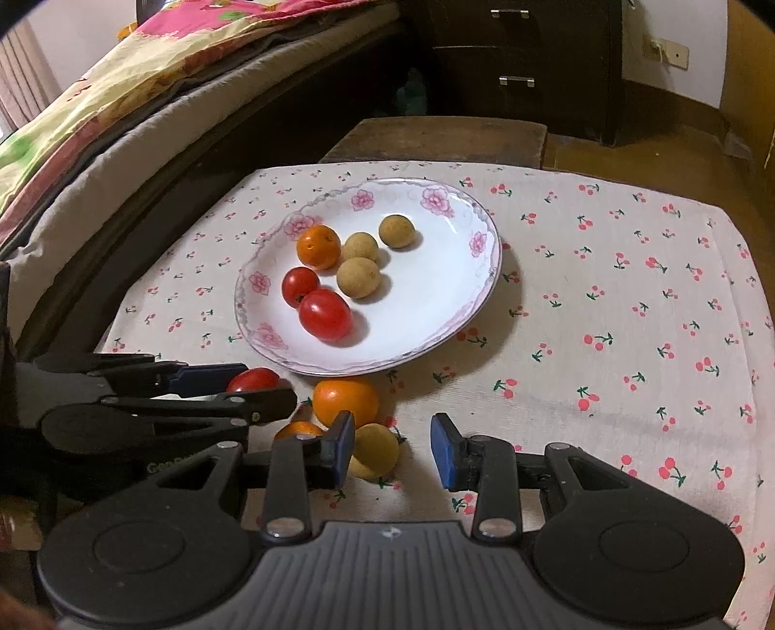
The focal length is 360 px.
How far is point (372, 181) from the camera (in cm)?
28.8
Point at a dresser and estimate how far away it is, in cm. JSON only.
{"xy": [545, 62], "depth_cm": 64.8}
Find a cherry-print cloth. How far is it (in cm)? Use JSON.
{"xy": [623, 333], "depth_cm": 19.4}
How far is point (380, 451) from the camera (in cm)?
16.9
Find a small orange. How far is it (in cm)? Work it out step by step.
Location: (318, 248)
Endpoints: (299, 237), (339, 257)
Span in the image = sqrt((339 - 299)**2 + (257 - 237)**2) = 45 px
True span ~ 3.3 cm
Depth = focal length * true span / span in the image = 360 * 3.3 / 45 = 26.4 cm
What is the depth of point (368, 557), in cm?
5.0
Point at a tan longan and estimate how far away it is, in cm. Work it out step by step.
Location: (359, 276)
Endpoints: (336, 278), (380, 278)
Span in the image = 380 - 336 = 44 px
True span ~ 3.0 cm
Depth = focal length * true span / span in the image = 360 * 3.0 / 44 = 24.5 cm
